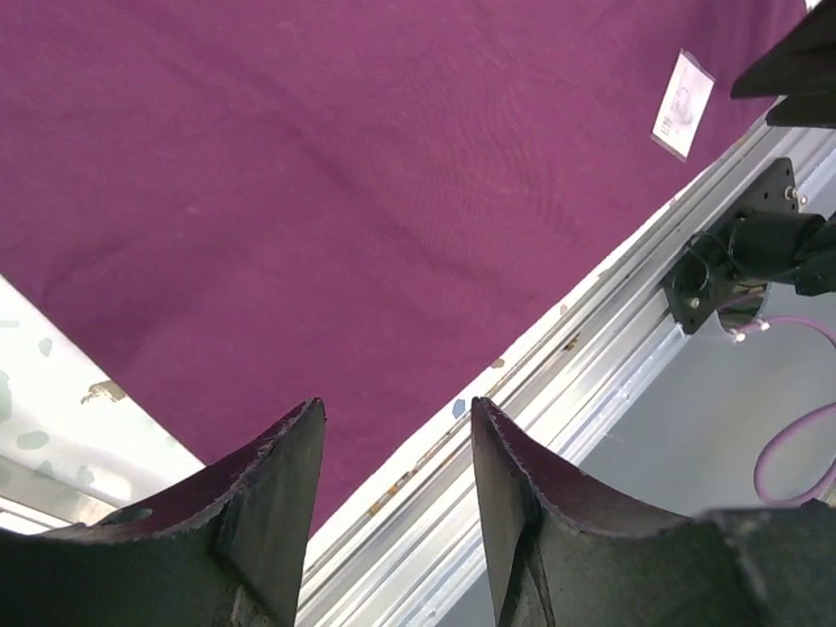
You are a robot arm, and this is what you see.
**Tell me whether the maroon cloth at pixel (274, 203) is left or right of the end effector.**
left

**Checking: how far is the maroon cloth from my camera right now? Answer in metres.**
0.26m

